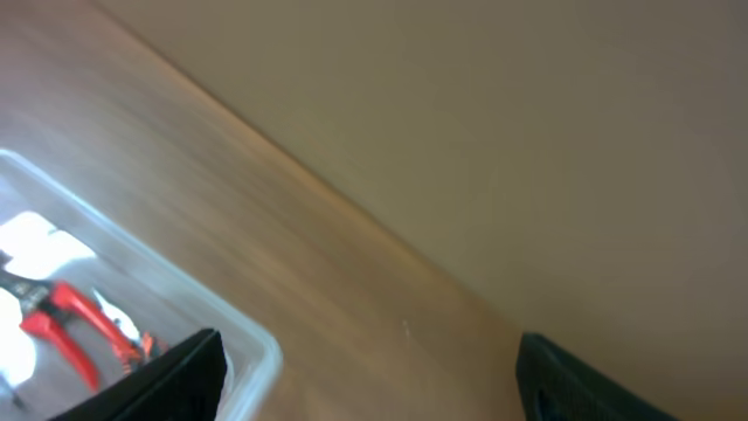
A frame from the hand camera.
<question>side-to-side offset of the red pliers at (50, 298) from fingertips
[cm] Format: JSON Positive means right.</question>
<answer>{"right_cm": -31.6}</answer>
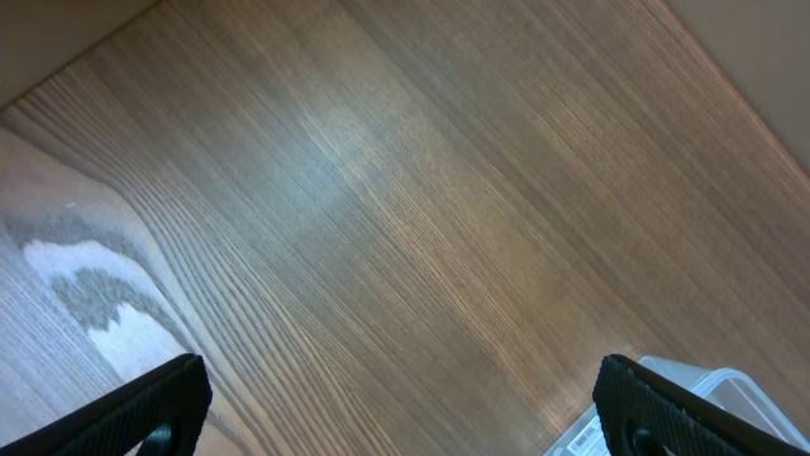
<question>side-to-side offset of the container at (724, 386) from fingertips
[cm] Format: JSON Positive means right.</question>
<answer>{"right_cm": 24.6}</answer>
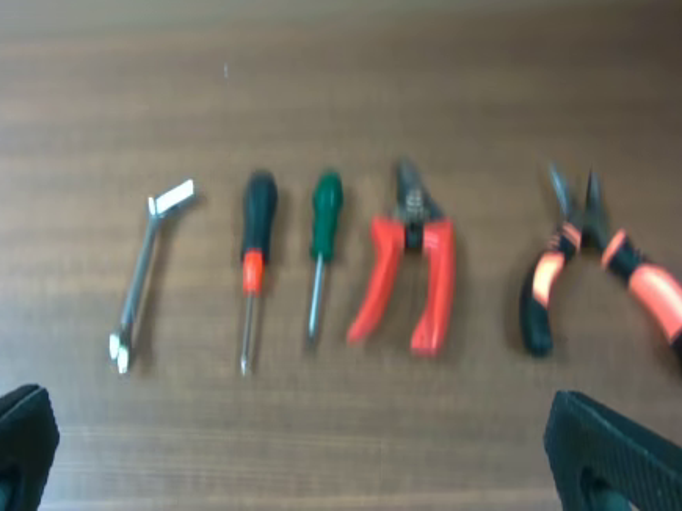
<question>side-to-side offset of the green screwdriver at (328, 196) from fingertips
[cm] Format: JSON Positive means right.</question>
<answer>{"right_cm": 1.6}</answer>
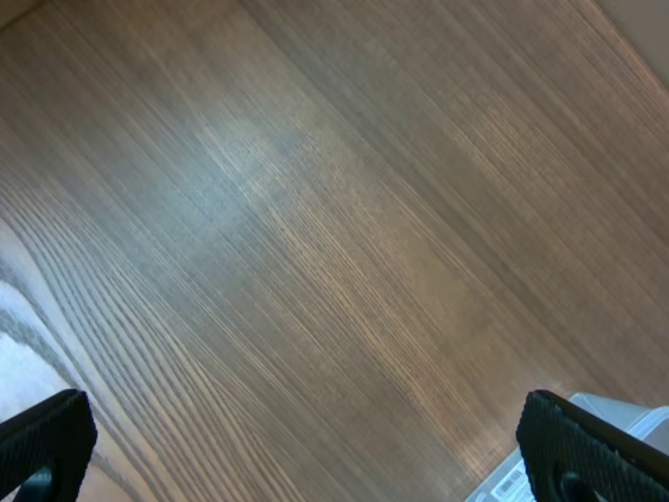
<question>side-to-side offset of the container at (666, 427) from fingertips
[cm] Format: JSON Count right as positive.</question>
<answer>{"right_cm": 24.8}</answer>
